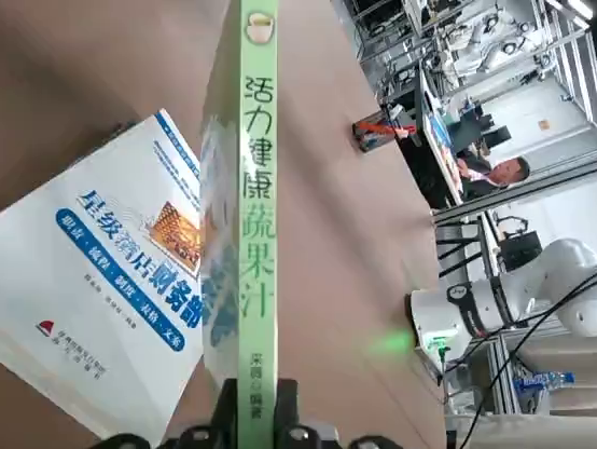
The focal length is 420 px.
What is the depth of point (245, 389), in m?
0.128
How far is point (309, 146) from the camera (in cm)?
77.7
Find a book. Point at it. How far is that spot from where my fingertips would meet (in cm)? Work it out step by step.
Where the fingertips would meet: at (262, 400), depth ≈ 15.6 cm
Book: at (74, 286), depth ≈ 26.9 cm
Forward = object depth - fingertip depth = 26.9 - 15.6 = 11.3 cm
Right of the fingertips ≈ -12.7 cm
Down from the fingertips ≈ -3.7 cm
Straight-line distance = √(forward² + right² + down²) = √(11.3² + (-12.7)² + (-3.7)²) = 17.4 cm
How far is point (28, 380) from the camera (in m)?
0.268
